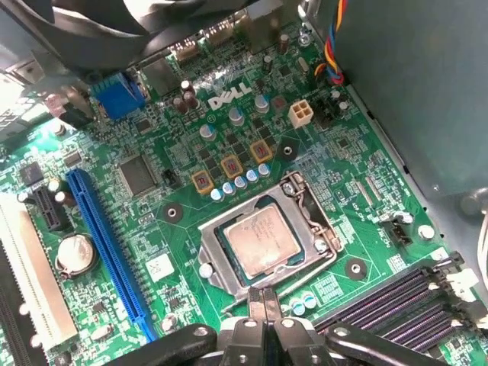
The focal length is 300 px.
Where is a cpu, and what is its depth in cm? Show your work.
Pixel: (263, 240)
Edges: (236, 255), (287, 226)
Span in the image = √((287 - 236)² + (255 - 226)²) = 59 px
Actual span ≈ 3.2 cm
Distance from the camera = focal length × actual span / span in the image = 300 × 3.2 / 59 = 16.3 cm
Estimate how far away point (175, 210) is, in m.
0.170
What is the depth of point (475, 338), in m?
0.156
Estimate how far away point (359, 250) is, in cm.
16.5
